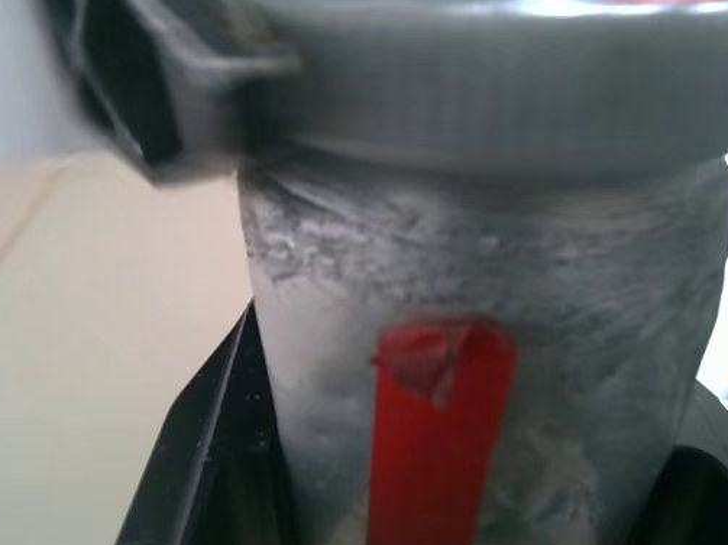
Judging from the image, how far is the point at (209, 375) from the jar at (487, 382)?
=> Around 3.3 cm, point to point.
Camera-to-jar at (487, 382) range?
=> 5.8 cm or so.
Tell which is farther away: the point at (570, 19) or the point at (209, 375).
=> That would be the point at (209, 375).
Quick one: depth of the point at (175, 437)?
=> Approximately 6.2 cm.
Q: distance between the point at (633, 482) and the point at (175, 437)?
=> It comes to 4.9 cm.
